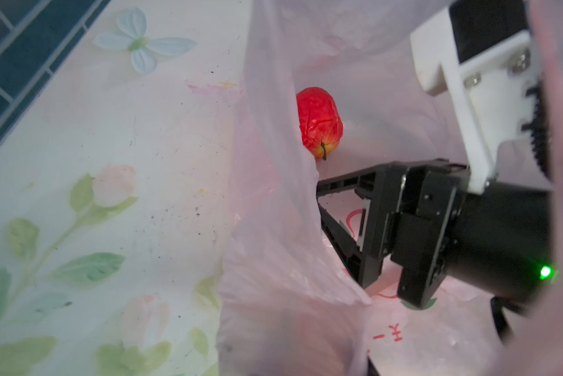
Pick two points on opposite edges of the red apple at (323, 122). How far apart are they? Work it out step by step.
Actual span ≈ 4.4 cm
Edges: (300, 126), (341, 120)
Apparent span = sqrt((341 - 300)^2 + (126 - 120)^2) = 41 px
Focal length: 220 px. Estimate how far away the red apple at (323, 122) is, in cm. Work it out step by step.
Distance from the camera = focal length * actual span / apparent span = 220 * 4.4 / 41 = 23.6 cm
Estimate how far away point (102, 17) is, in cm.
30.9
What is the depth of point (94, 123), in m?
0.26
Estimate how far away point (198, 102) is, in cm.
29.1
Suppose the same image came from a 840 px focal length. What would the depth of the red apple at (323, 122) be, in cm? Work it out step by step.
Distance from the camera = focal length * actual span / apparent span = 840 * 4.4 / 41 = 90.1 cm
